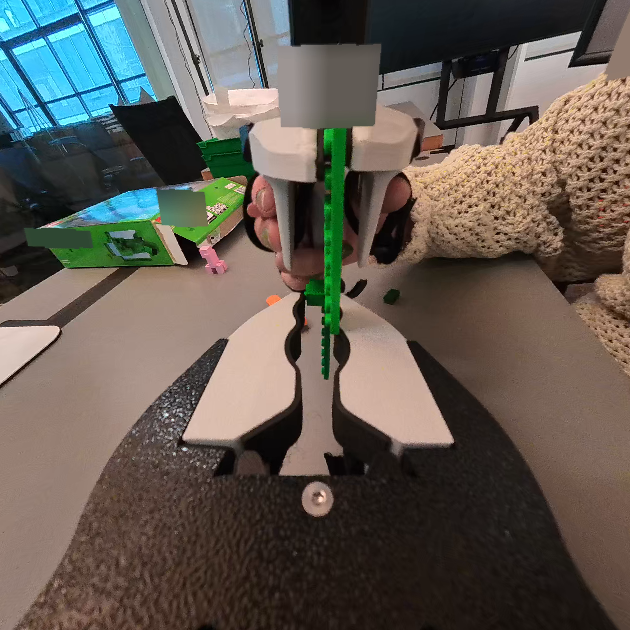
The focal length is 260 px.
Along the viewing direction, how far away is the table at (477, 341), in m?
Around 0.218m.
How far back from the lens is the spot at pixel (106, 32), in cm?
Around 336.7cm.
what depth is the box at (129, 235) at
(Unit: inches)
Around 16.1in.
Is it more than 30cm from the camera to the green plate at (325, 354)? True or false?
False.
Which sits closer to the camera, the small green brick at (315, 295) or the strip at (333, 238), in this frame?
The strip.
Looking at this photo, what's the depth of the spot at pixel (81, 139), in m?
Around 3.038m.
